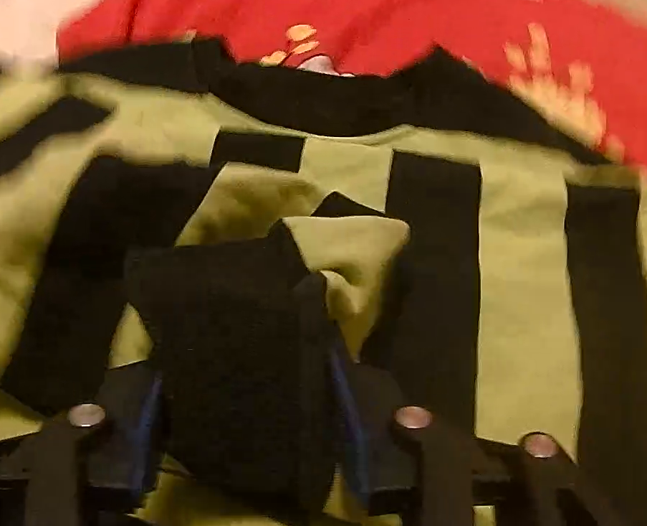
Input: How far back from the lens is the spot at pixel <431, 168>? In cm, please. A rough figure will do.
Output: 19 cm
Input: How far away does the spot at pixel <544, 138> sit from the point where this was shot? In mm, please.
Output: 205 mm
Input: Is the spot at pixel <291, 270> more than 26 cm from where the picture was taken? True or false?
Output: false
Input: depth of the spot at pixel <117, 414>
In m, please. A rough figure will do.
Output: 0.08 m
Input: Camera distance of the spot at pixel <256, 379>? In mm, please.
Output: 108 mm
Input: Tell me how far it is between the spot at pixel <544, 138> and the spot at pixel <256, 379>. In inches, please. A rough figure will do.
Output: 7 in
